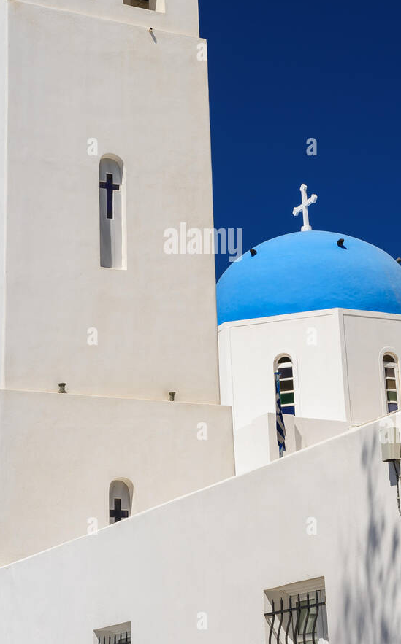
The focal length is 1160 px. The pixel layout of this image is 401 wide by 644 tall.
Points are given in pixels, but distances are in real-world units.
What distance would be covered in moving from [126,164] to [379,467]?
7771 millimetres

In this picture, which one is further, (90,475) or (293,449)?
(293,449)

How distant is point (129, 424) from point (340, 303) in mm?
8107

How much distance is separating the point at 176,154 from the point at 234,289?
7251 mm

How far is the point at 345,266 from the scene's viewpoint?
20.9m

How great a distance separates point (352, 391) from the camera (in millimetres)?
19680

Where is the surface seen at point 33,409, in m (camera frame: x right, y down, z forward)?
(-1.83, 0.96, 12.69)

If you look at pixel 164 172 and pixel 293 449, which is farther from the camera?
pixel 293 449

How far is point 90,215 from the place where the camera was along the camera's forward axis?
13.7 m

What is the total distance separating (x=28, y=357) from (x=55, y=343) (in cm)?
36

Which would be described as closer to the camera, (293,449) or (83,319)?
(83,319)

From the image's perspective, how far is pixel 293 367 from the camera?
66.1 ft

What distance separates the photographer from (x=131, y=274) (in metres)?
13.8

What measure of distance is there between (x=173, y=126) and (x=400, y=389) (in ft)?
25.4

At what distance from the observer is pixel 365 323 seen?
20.2 meters

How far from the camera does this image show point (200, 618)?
29.3 feet

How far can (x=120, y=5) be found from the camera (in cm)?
1471

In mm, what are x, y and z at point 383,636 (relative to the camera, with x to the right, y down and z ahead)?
(1091, 1872, 6963)

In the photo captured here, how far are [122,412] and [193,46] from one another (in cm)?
509

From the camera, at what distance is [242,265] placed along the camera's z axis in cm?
2191

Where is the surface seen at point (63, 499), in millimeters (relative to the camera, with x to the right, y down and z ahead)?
(-1476, 1924, 12597)
